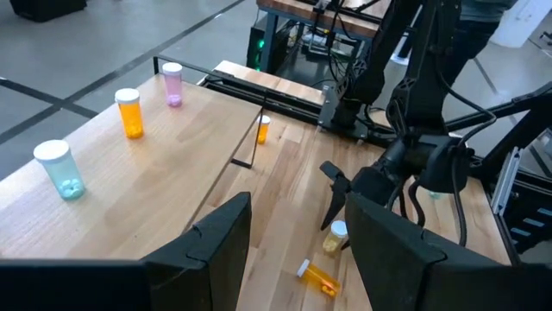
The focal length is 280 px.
- vertical error from the gripper axis to the yellow bottle at pixel (316, 277), wrist view (metres; count down as positive): 0.25
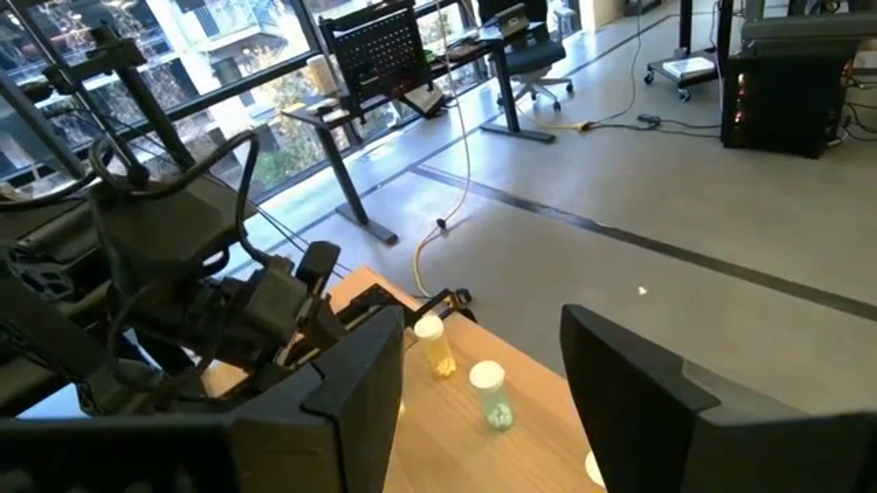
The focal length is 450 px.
- vertical error from the gripper axis to the yellow bottle at pixel (430, 326), wrist view (metres; use signs: + is down): 0.16
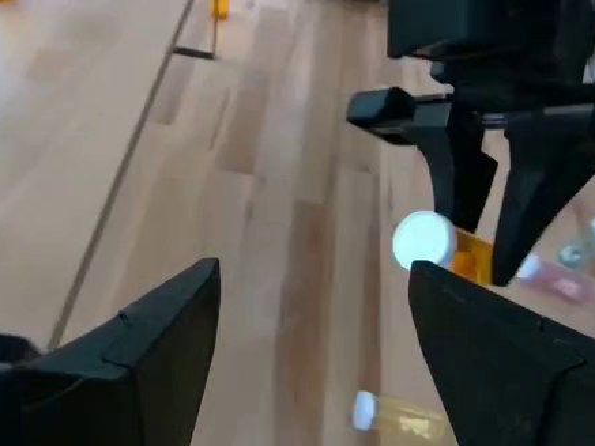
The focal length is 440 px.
- vertical error from the gripper axis to the yellow bottle at pixel (384, 414), wrist view (metres; use signs: + is down): 0.21
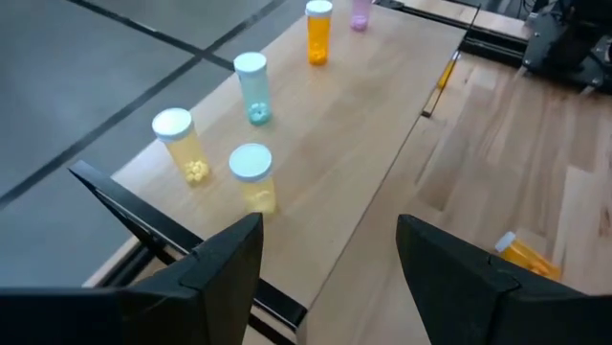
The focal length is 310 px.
- vertical error from the gripper axis to the yellow bottle at pixel (513, 249), wrist view (metres; use signs: + is down): 0.15
